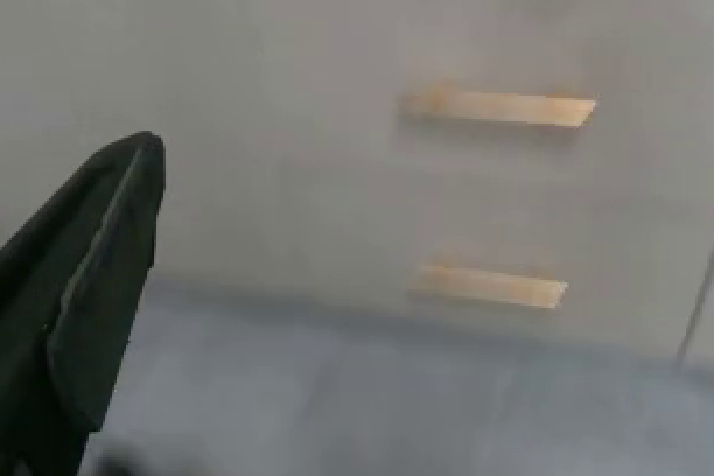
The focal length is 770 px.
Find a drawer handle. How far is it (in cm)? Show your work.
Position in the image: (444, 281)
Edge pixels: (417, 276), (560, 296)
Size in the image = √((560 − 417)² + (296 − 276)²) = 144 px
Real size ≈ 15.1 cm
Depth = focal length × real size ÷ size in the image = 770 × 15.1 ÷ 144 = 80.7 cm
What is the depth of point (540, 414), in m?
0.79
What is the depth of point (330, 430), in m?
0.80
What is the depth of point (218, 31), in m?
0.63
